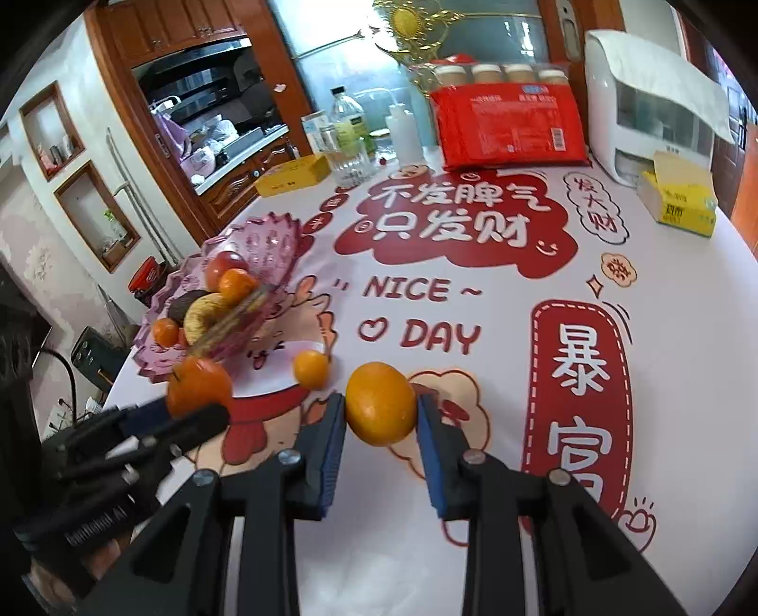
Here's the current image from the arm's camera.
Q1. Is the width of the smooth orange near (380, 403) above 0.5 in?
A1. yes

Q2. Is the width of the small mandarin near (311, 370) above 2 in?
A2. no

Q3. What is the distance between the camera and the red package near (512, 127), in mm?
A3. 368

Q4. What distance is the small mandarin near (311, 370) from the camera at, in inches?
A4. 9.4

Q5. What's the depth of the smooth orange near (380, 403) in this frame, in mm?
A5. 107

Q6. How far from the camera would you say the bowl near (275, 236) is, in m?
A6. 0.368

